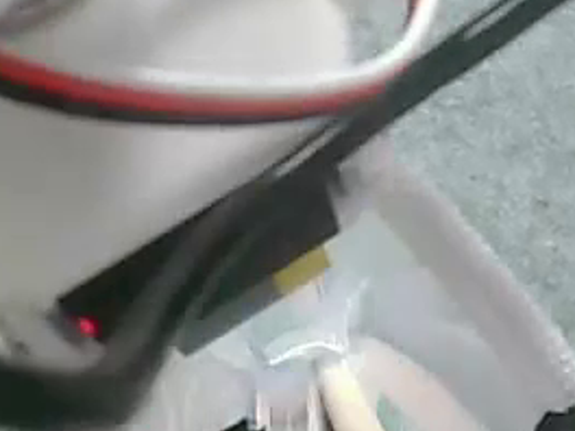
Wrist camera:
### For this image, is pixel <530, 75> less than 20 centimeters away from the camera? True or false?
False.

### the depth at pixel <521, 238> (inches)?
13.9 inches.

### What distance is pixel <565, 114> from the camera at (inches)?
15.1 inches.

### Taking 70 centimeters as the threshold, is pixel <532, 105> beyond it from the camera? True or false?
False.

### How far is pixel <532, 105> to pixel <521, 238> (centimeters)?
6.0 centimeters.

